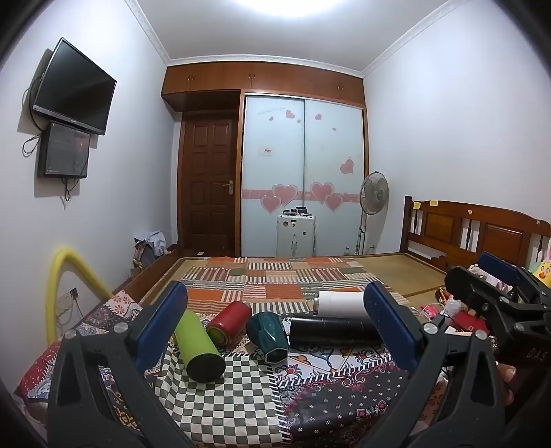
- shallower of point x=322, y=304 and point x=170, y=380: point x=170, y=380
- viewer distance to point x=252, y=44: 175 cm
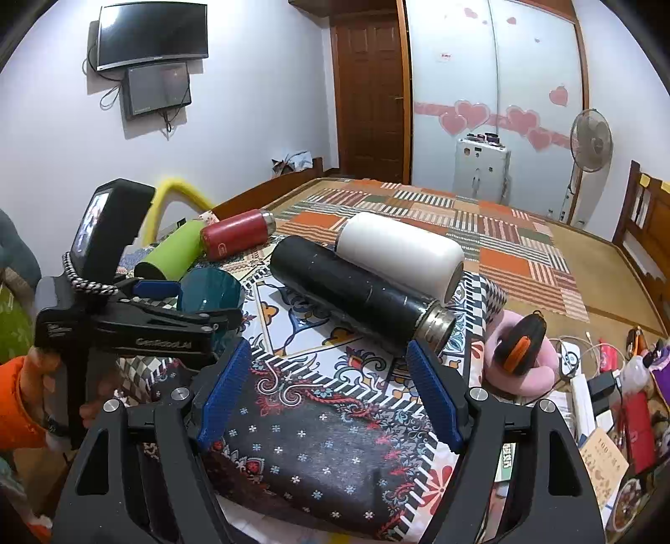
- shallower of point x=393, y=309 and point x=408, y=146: point x=393, y=309
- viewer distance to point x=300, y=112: 211 cm
